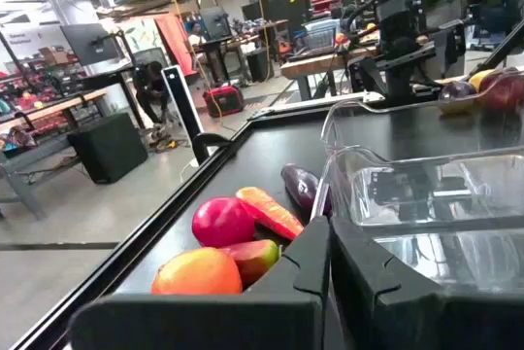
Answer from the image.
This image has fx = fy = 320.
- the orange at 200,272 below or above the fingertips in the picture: below
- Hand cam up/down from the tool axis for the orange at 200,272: down
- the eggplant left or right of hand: left
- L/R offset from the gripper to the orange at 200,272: 9 cm to the left
